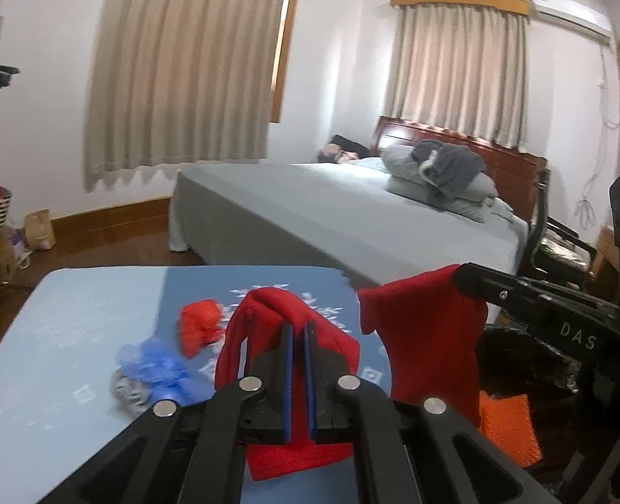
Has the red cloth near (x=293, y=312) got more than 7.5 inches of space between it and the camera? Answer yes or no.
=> no
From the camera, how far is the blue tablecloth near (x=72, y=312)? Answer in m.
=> 0.294
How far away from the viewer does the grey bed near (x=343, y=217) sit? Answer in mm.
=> 1004
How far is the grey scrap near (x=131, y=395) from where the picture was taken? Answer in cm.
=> 18.2
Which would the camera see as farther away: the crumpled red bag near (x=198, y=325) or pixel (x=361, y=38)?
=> pixel (x=361, y=38)
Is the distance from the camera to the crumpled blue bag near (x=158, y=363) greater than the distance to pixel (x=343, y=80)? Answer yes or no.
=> no
